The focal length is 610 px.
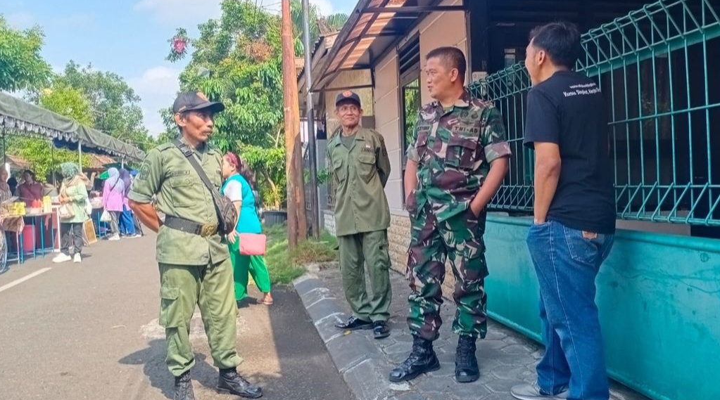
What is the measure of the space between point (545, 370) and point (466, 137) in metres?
1.35

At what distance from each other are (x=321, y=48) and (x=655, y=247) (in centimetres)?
838

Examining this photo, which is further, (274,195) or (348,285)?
(274,195)

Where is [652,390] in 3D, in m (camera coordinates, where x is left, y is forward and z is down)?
(-1.43, 2.97, 0.93)

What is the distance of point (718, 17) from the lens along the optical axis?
2514mm

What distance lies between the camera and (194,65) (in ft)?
73.9

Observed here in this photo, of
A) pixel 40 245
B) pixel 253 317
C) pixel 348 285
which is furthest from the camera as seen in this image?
pixel 40 245

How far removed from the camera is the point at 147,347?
5.23m

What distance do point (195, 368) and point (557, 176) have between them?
3.16 metres

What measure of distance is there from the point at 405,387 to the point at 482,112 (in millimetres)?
1674

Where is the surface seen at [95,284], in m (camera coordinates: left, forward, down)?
(3.75, 8.63, 1.20)

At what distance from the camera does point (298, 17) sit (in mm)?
25678

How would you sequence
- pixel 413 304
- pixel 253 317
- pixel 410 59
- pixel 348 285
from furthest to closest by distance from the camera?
pixel 410 59 > pixel 253 317 > pixel 348 285 > pixel 413 304

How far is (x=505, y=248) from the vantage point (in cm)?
447

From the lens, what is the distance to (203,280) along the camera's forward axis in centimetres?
384

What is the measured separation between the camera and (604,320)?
3.31 m

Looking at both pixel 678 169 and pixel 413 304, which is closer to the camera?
pixel 413 304

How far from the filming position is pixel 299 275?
26.6 ft

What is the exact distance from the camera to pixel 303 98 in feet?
46.7

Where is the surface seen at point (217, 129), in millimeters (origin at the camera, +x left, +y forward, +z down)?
(4077, 17351, -2010)

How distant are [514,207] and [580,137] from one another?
5.80 ft

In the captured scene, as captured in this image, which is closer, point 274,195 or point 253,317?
point 253,317

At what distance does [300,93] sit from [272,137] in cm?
508
